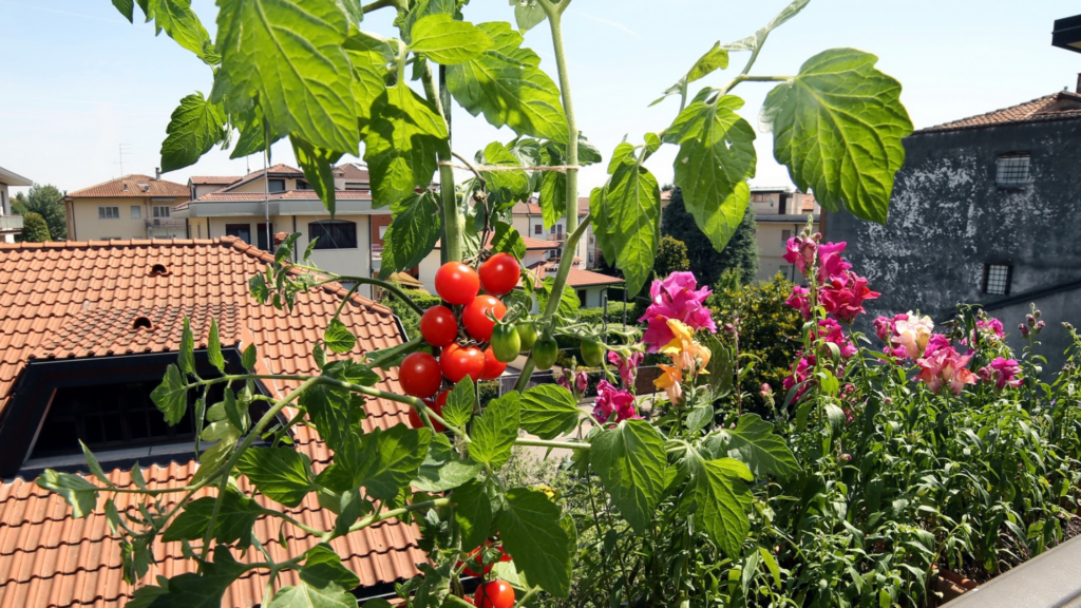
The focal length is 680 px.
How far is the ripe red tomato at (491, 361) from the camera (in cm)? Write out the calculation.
Opposite edges: (491, 346), (491, 380)
True size ~ 3.6 cm
Size in pixels = 380 - 346 = 34 px
Distance = focal length * true size / size in pixels = 680 * 3.6 / 34 = 72.0 cm
